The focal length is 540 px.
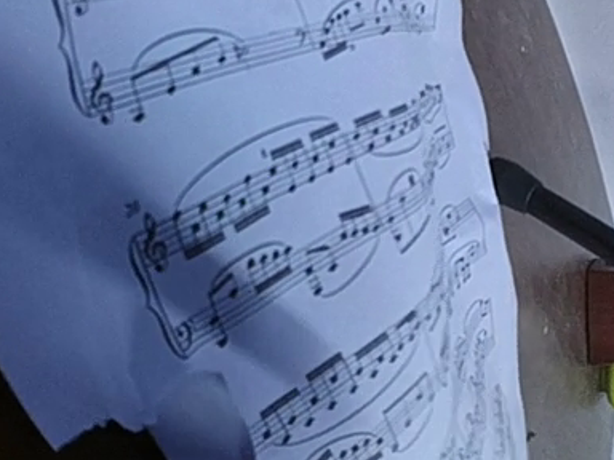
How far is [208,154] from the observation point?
0.314ft

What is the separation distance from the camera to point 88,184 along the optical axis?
79 millimetres

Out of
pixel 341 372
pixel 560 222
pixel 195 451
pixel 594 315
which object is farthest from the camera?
pixel 594 315

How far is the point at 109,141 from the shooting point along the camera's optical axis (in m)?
0.08

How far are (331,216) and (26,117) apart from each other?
0.233 ft

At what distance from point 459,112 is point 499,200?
41 millimetres

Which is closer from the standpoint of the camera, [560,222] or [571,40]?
[560,222]

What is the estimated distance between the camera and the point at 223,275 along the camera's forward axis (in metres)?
0.10

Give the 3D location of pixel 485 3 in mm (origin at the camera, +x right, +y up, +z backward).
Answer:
(95, 122, -261)

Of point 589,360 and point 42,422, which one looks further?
point 589,360

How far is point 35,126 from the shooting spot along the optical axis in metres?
0.07

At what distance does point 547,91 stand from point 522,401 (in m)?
0.23

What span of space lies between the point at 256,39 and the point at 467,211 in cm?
12.4

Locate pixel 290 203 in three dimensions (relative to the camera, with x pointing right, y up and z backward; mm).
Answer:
(-3, 5, -112)

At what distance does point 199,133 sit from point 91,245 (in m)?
0.03

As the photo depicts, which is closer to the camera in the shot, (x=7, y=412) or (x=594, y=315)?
(x=7, y=412)

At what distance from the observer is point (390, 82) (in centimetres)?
15.2

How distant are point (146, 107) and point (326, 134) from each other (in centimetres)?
4.9

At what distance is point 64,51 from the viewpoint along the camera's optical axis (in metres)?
0.07

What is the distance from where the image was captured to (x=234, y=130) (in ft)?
0.33

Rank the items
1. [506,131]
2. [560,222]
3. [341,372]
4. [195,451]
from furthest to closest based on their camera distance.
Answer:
[506,131], [560,222], [341,372], [195,451]

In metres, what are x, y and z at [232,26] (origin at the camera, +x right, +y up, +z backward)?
(-0.015, 0.040, -0.101)

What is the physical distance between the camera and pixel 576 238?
0.20m
